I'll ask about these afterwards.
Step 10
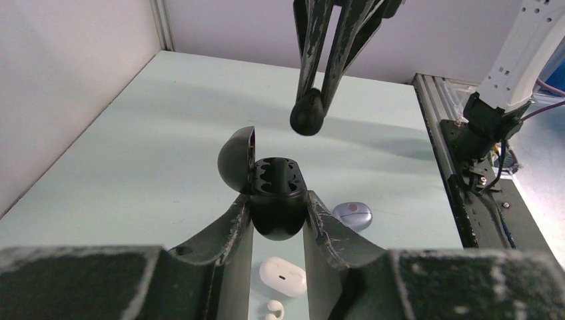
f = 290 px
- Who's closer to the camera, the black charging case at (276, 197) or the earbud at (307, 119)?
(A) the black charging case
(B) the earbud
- (A)
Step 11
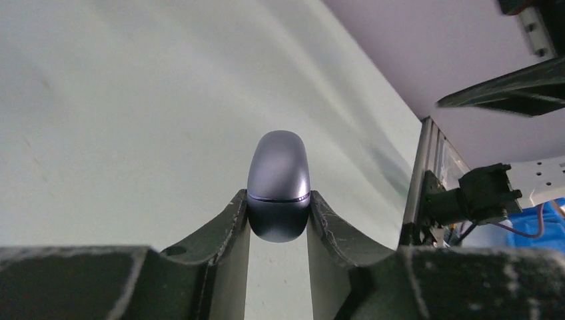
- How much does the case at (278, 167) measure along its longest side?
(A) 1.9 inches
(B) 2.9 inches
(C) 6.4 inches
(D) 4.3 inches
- (A)
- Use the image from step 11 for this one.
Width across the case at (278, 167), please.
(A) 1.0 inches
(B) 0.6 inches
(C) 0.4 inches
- (A)
